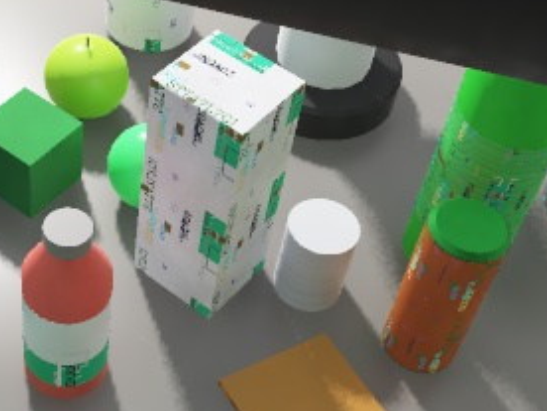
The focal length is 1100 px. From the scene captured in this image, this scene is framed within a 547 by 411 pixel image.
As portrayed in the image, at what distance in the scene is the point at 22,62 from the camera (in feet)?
3.103

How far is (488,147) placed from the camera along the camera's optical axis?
74.7cm

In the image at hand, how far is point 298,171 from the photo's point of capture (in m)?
0.908

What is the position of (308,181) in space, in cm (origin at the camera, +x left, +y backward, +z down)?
(-2.8, -90.2, -1.9)

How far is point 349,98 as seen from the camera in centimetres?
92.3

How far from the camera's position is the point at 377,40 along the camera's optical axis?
285 millimetres

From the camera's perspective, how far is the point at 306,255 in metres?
0.772

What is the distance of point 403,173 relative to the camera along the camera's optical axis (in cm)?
92.4

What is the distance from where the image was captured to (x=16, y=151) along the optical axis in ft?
2.610
